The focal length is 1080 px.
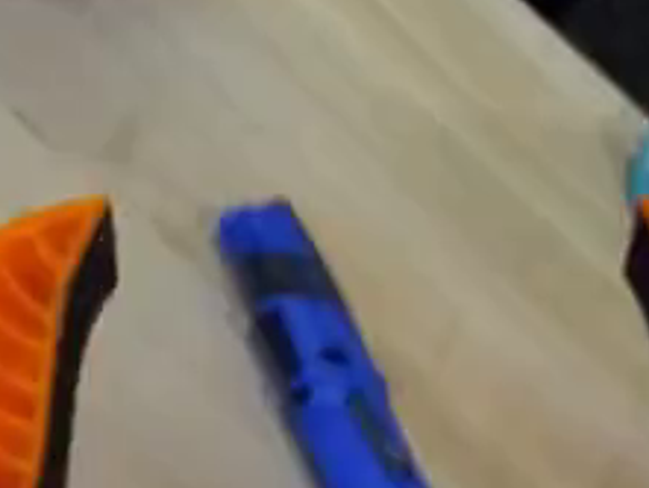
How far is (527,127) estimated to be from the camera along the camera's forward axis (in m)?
0.673

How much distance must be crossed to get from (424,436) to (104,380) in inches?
6.75

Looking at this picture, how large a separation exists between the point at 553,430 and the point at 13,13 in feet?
1.214

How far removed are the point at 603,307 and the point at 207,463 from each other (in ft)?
0.882

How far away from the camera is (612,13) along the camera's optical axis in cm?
182.6

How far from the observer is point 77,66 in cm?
55.8

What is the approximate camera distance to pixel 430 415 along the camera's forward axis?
579 mm

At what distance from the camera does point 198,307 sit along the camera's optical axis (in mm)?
544

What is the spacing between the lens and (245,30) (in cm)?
60.9

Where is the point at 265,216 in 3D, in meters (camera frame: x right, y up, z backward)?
(-0.029, 0.014, -0.540)

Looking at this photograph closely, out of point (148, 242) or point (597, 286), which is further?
point (597, 286)

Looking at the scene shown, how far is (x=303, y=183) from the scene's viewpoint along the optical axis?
1.946 ft

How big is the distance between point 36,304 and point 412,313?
0.441 meters

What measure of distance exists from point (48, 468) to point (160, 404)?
38.2cm

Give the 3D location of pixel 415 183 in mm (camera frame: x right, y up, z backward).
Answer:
(53, 36, -625)

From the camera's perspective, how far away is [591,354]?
2.093 ft

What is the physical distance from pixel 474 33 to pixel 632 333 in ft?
0.695

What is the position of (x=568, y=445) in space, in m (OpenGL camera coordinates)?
(0.137, -0.113, -0.611)

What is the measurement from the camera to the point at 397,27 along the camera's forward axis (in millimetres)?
656

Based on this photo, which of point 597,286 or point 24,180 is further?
point 597,286
